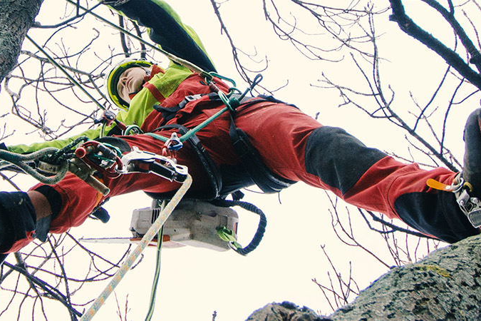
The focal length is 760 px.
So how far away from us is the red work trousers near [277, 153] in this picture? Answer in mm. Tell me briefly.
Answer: The red work trousers near [277, 153] lies at roughly 2670 millimeters from the camera.
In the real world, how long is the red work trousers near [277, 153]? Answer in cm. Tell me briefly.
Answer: The length of the red work trousers near [277, 153] is about 137.0 centimeters.
